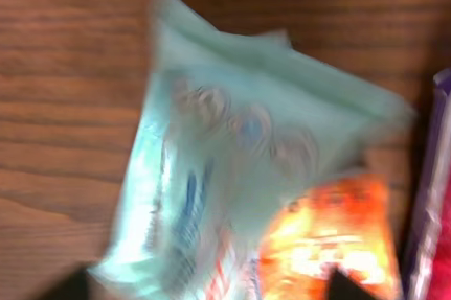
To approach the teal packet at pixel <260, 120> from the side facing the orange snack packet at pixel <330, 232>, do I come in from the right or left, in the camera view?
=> right
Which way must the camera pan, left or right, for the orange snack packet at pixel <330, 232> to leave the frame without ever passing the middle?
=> left
